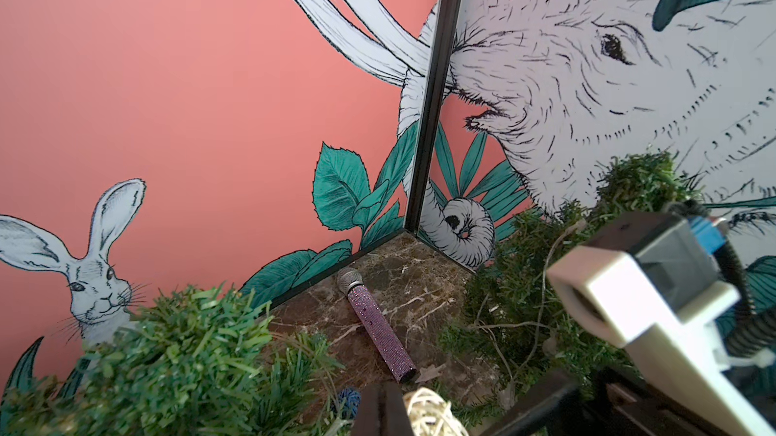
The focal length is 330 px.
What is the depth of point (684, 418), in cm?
13.6
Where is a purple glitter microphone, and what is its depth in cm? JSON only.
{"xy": [391, 349], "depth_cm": 55.0}
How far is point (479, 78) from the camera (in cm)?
69.7
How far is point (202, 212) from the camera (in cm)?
50.4
